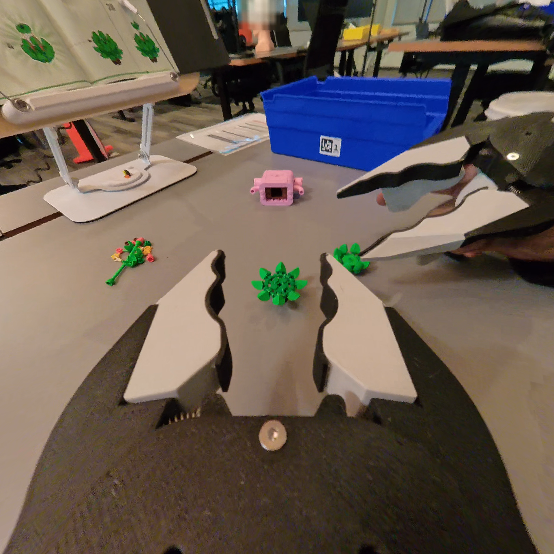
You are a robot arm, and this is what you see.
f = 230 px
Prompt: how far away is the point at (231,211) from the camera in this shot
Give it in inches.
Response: around 13.5 inches

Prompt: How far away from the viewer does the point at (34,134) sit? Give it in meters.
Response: around 2.831 meters

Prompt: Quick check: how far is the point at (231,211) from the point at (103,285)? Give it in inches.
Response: around 7.3 inches

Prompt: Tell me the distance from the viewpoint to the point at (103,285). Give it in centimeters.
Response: around 25.1 centimeters

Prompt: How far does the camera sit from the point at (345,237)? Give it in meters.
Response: around 0.287 meters

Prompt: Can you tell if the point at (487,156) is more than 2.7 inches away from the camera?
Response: yes

